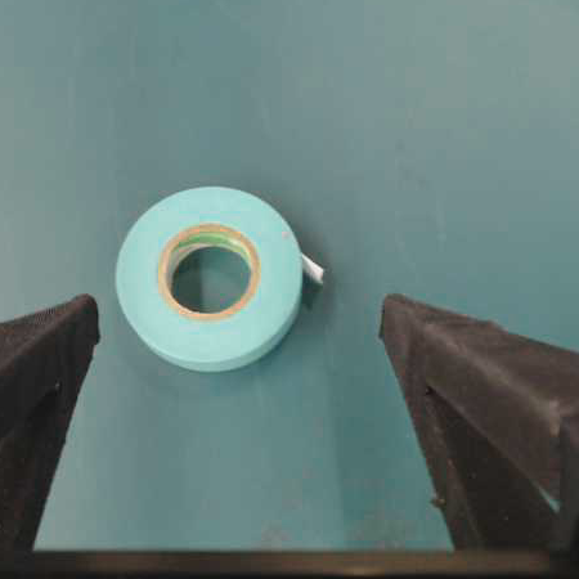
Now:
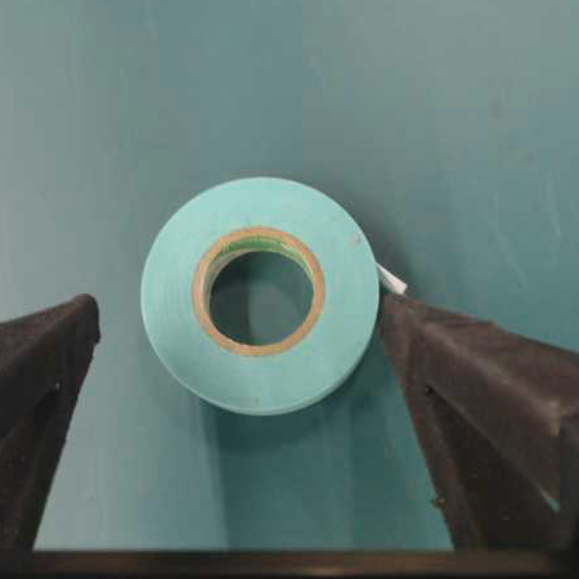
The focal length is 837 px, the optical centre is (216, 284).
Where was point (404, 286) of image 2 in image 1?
[322, 272]
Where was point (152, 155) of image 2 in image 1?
[127, 171]
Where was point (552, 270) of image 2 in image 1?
[437, 262]
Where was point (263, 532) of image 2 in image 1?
[209, 462]
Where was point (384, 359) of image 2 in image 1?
[306, 329]
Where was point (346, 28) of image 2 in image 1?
[282, 77]
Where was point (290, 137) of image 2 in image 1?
[236, 158]
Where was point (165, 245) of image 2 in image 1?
[136, 237]
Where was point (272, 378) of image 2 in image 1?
[218, 338]
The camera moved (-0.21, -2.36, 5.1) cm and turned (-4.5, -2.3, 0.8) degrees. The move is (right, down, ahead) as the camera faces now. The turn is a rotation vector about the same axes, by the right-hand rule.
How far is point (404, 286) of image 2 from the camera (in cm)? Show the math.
In image 1: (322, 272)
Lens distortion: small
Without the rotation = (322, 272) rotated by (4.5, 2.3, -0.8) degrees = (356, 204)
Disparity in y = 204 - 286 = -82 px
Pixels from centre = 204 - 284 = -80 px
Depth = (focal length · move down - pixels from centre · move ahead) / disparity = (837 · (-2.36) - (-80) · 5.1) / (-82) = (-1975.32 - (-408)) / (-82) = -1567.32 / (-82) = 19.1 cm
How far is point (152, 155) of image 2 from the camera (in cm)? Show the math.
In image 1: (127, 171)
Lens distortion: small
Without the rotation = (127, 171) rotated by (4.5, 2.3, -0.8) degrees = (158, 105)
Disparity in y = 105 - 155 = -50 px
Pixels from centre = 105 - 284 = -179 px
Depth = (focal length · move down - pixels from centre · move ahead) / disparity = (837 · (-2.36) - (-179) · 5.1) / (-50) = (-1975.32 - (-912.9)) / (-50) = -1062.42 / (-50) = 21.2 cm
